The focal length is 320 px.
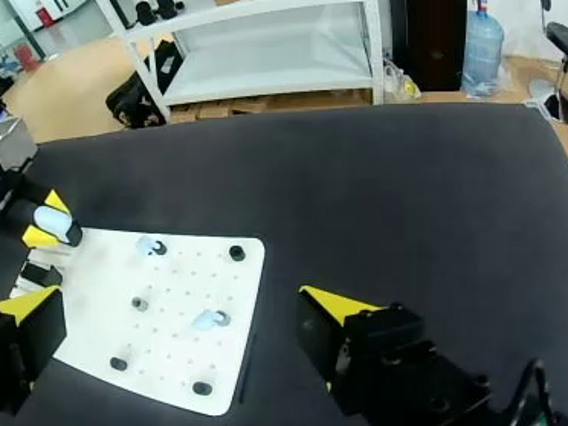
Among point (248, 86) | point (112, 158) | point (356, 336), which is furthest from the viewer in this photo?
point (248, 86)

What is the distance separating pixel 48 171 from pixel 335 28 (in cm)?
167.9

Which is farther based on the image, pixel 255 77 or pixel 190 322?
pixel 255 77

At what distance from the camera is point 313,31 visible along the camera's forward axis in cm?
163.8

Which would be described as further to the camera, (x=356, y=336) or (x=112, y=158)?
(x=112, y=158)

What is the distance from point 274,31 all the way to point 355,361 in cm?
191.3

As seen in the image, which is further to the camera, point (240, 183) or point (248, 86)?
point (248, 86)

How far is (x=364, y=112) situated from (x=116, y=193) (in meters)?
0.325

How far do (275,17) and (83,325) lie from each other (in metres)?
1.805

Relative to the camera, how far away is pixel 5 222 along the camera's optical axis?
0.902 ft

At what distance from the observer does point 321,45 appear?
1.564 metres

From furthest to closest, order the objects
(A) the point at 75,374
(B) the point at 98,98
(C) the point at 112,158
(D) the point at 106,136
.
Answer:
(B) the point at 98,98
(D) the point at 106,136
(C) the point at 112,158
(A) the point at 75,374

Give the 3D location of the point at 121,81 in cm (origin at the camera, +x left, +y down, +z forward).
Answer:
(121.0, -101.6, 210.2)

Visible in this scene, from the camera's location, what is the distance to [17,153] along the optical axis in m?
0.422

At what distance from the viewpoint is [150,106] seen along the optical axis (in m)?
1.620

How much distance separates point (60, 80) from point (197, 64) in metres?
1.958

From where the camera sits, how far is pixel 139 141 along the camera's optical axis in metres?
0.417

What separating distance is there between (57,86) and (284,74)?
2.447 meters

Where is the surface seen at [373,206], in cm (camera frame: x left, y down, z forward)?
(-8.7, -0.4, 30.4)

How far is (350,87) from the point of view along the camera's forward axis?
1.393 meters

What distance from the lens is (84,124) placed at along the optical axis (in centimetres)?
184.8

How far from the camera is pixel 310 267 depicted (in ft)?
0.916

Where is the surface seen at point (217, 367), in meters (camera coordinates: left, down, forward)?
(0.045, 0.124, 0.234)
